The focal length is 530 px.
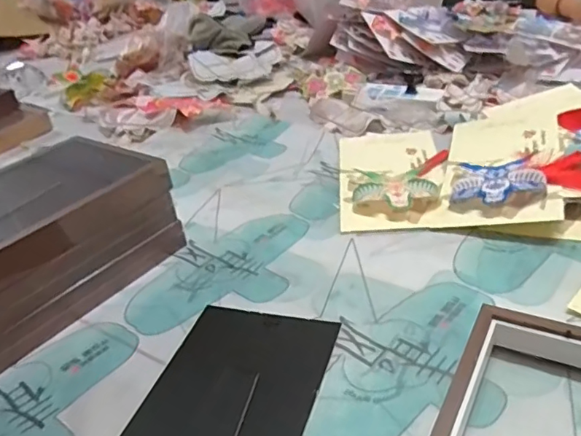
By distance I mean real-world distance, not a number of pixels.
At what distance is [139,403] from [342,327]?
0.753 ft

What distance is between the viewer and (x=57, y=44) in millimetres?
1942

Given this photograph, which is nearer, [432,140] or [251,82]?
[432,140]

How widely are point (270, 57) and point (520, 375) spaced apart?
46.30 inches

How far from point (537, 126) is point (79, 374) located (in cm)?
78.9

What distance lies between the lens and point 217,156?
3.490 feet

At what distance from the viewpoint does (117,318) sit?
0.681m

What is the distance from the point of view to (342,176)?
90.3 cm

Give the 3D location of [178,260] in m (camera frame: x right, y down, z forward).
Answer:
(-0.157, 0.061, 0.763)

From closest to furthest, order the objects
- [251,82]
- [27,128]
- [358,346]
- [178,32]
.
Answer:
[358,346], [27,128], [251,82], [178,32]

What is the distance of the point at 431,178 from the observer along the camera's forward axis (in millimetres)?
862

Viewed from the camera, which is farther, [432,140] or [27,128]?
[27,128]

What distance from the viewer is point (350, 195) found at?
84.0 centimetres

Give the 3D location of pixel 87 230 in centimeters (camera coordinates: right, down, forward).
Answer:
(-24.7, 1.5, 66.9)

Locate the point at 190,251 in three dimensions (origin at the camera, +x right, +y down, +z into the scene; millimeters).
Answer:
(-143, 48, 779)

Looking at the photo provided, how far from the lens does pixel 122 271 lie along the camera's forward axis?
719 millimetres

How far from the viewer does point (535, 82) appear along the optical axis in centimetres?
114.2

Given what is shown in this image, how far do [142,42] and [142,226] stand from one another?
92.9cm

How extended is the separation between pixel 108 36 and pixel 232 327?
175.8 centimetres

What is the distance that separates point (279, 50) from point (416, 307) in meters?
1.090

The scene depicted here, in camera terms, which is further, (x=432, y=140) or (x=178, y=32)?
(x=178, y=32)

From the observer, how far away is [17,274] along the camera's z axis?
1.983 ft

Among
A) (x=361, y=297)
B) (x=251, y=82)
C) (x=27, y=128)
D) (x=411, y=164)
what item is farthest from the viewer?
(x=251, y=82)
